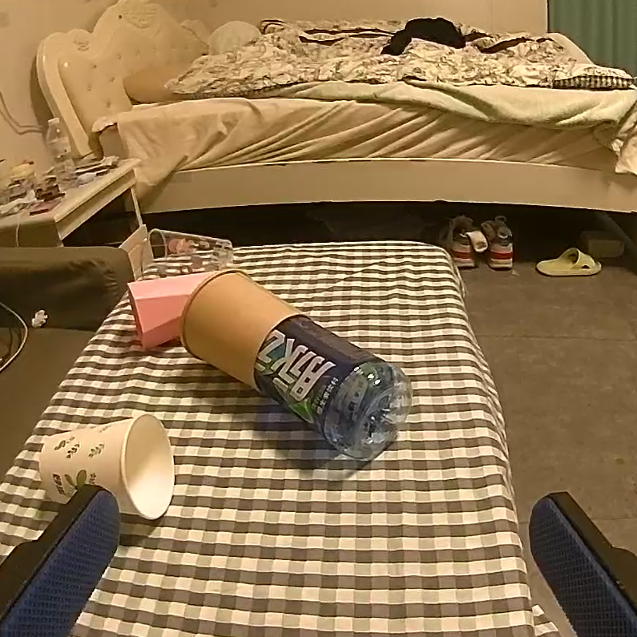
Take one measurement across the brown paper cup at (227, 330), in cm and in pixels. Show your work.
Physical size ≈ 7.7 cm
Edges: (209, 363), (256, 283)
Size in the image = sqrt((256 - 209)^2 + (363 - 283)^2) = 93 px
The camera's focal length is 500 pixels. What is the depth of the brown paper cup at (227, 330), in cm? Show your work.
Depth = focal length * physical size / size in the image = 500 * 7.7 / 93 = 41.4 cm
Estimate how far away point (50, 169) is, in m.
1.367
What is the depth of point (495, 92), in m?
1.274
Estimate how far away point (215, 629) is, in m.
0.252
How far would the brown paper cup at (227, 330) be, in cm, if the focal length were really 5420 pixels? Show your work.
Depth = focal length * physical size / size in the image = 5420 * 7.7 / 93 = 448.8 cm
